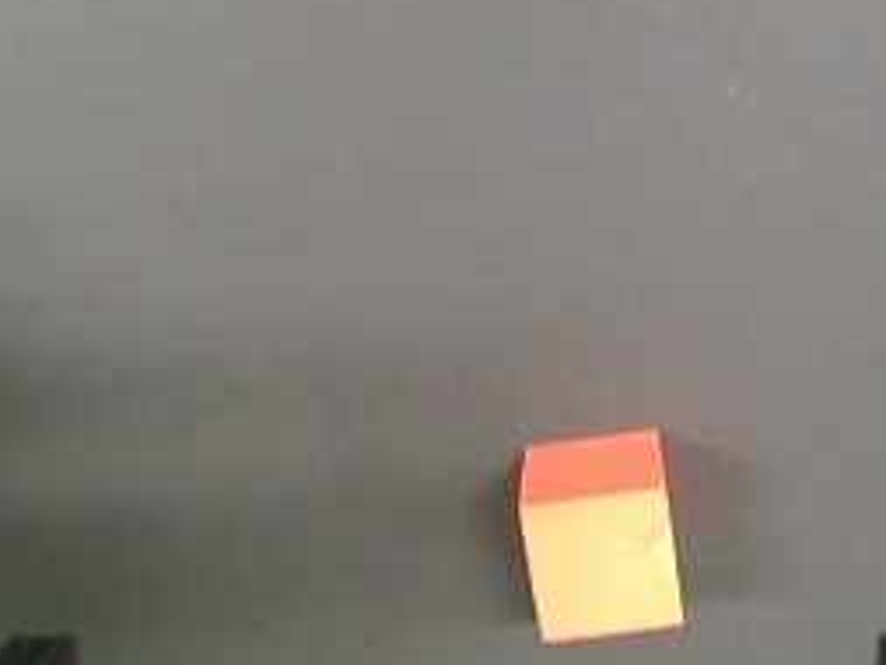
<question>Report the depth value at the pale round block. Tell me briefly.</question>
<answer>I can't see the pale round block here.</answer>
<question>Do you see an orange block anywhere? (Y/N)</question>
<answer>Y</answer>
